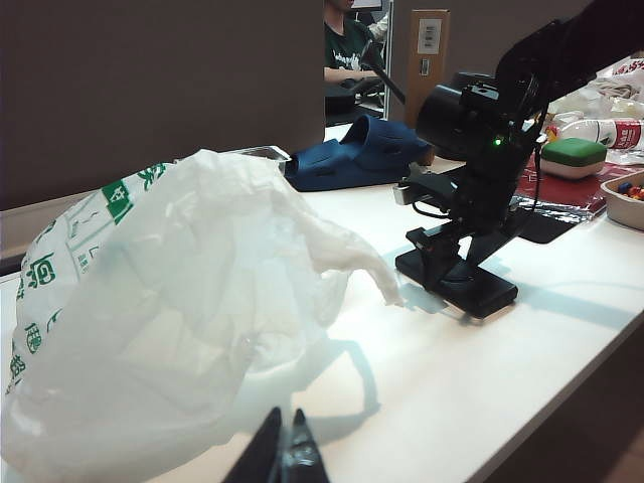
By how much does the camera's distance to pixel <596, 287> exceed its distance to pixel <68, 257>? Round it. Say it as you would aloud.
Eighteen centimetres
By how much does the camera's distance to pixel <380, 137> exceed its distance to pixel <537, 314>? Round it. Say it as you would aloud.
Thirty-four centimetres
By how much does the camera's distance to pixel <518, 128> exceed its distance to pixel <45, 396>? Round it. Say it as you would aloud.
Fifteen centimetres
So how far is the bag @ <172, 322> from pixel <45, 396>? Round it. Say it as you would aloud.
Eight centimetres
